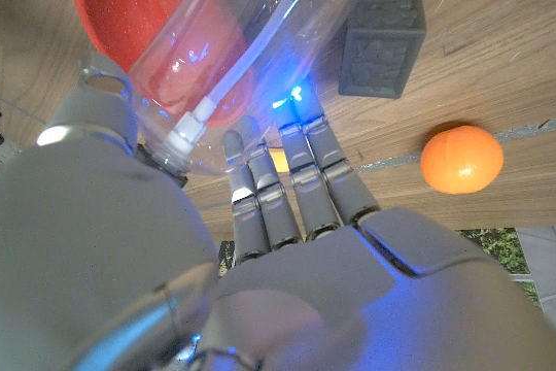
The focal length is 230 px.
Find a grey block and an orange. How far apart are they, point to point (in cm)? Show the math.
Grey block: pixel (386, 30), depth: about 16.4 cm
Orange: pixel (462, 159), depth: about 24.6 cm
Difference in the image plane: about 14.0 cm
Depth difference = 24.6 - 16.4 = 8.2 cm
Total distance = sqrt(difference in the image plane^2 + depth difference^2) = sqrt(14.0^2 + 8.2^2) = 16.2 cm
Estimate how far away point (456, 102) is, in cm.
25.4
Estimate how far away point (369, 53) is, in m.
0.179
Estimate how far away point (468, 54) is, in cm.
21.2
